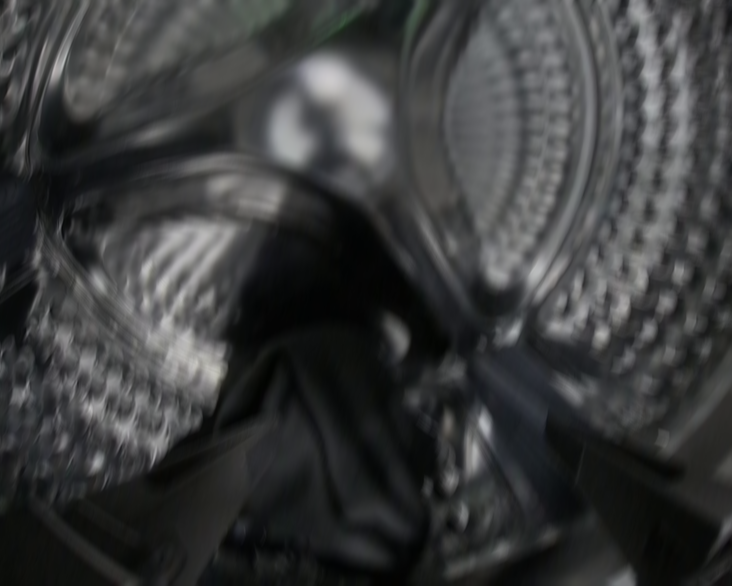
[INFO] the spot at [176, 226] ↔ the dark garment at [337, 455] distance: 18 cm
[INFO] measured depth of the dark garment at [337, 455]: 12 cm
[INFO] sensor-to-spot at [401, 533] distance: 12 cm
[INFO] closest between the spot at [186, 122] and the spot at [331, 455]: The spot at [331, 455]
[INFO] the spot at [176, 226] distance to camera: 18 cm
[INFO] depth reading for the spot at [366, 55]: 13 cm
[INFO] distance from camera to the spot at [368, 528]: 11 cm
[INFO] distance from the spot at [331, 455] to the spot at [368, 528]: 4 cm
